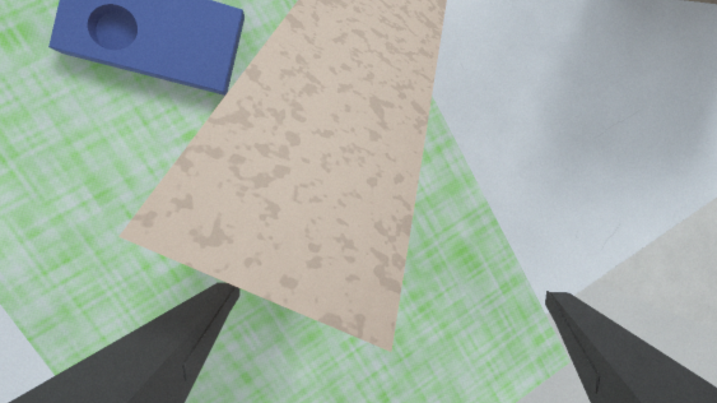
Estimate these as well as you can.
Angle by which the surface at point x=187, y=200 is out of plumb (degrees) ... 45 deg
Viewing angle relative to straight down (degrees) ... 12 deg
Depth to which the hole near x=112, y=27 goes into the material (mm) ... 9 mm
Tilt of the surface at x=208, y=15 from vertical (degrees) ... 90 deg
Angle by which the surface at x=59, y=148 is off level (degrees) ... 0 deg
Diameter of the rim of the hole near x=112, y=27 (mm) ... 18 mm
